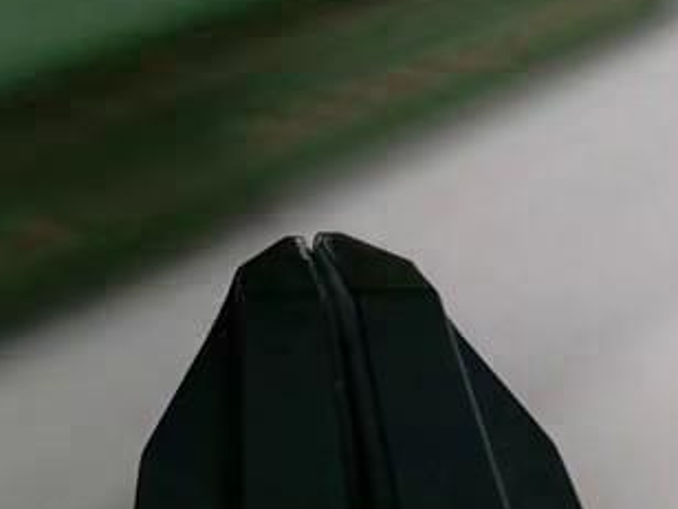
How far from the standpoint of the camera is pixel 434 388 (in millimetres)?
69

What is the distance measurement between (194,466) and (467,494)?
0.065 feet

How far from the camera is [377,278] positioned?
80mm

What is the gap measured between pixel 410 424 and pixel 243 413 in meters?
0.01

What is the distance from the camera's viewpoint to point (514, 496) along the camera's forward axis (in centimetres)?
6.5

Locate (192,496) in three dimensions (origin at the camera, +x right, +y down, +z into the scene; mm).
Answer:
(-11, 18, 63)

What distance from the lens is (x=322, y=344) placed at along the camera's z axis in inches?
2.79

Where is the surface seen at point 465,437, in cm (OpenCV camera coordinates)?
(0.9, 1.3, 6.6)

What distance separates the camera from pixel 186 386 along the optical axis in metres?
0.07

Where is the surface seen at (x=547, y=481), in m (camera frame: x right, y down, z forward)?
(0.015, 0.017, 0.067)

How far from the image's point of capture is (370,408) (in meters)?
0.07

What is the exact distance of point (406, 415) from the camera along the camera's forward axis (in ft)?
0.22

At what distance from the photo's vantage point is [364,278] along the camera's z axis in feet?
0.26

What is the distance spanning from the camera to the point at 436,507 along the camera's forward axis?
0.06 m
